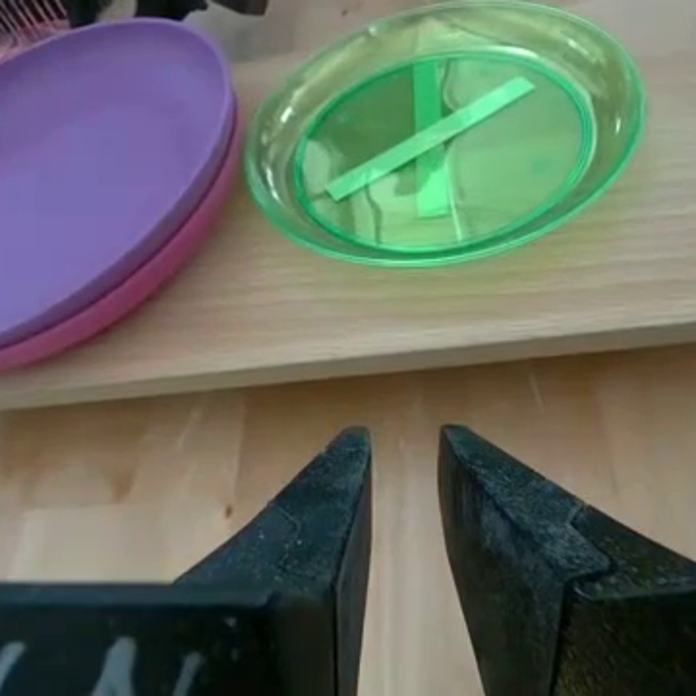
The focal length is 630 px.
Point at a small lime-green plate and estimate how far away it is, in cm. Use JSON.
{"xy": [445, 136], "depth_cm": 26.4}
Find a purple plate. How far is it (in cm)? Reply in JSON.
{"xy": [28, 192], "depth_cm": 29.8}
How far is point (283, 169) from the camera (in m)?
0.270
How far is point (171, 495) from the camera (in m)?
0.250
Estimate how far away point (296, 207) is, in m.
0.255
